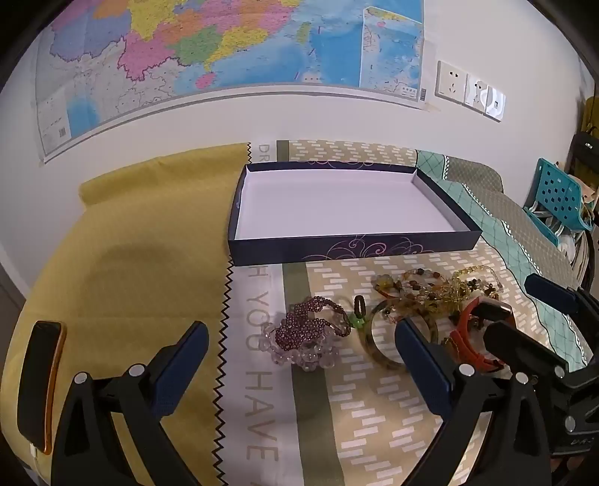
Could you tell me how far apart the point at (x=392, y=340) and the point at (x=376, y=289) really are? 5.1 centimeters
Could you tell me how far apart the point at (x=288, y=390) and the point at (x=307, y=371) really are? 1.9 centimeters
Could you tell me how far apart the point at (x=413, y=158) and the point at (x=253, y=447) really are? 52.6 centimeters
